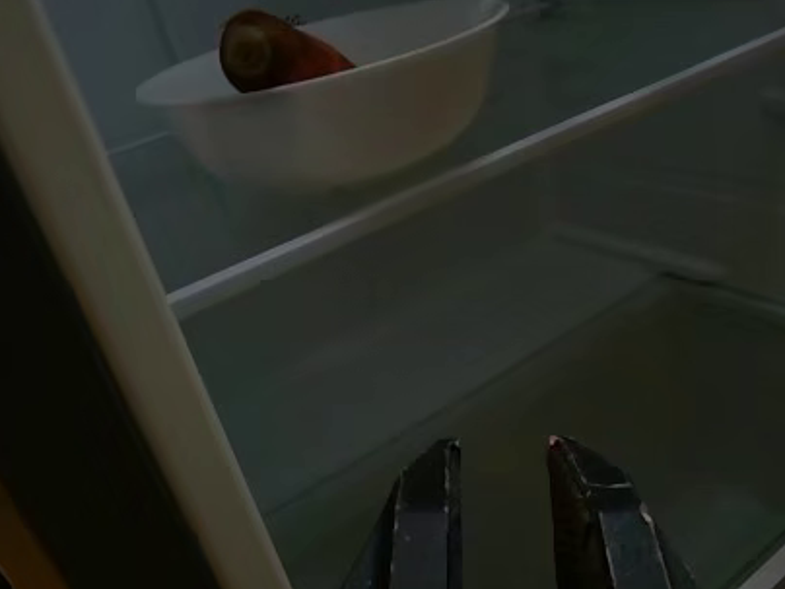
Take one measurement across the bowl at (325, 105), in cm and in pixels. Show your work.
Real size: about 12.8 cm
Endpoints: (185, 145), (491, 58)
Apparent size = sqrt((491 - 185)^2 + (145 - 58)^2) = 318 px
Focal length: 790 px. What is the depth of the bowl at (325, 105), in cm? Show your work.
Depth = focal length * real size / apparent size = 790 * 12.8 / 318 = 31.8 cm
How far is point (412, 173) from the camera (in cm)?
32.2
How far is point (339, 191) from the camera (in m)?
0.314
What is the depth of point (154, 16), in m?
0.495
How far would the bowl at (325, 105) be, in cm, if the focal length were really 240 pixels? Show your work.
Depth = focal length * real size / apparent size = 240 * 12.8 / 318 = 9.7 cm
